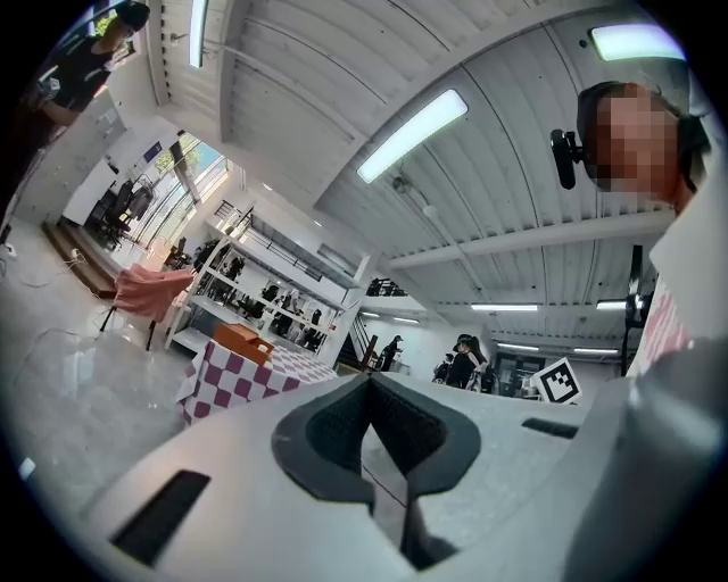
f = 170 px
How do the surface at (294, 351) and the surface at (319, 172) compare, which is closer to the camera? the surface at (294, 351)
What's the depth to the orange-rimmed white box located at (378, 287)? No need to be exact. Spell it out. orange-rimmed white box not visible
Would you say the box located at (243, 338) lies more than 38 centimetres from where the camera is? Reply YES or NO. YES
How far into the scene is the surface at (348, 171), counting from the camera? No need to be exact. Spell it out. two hundred three centimetres
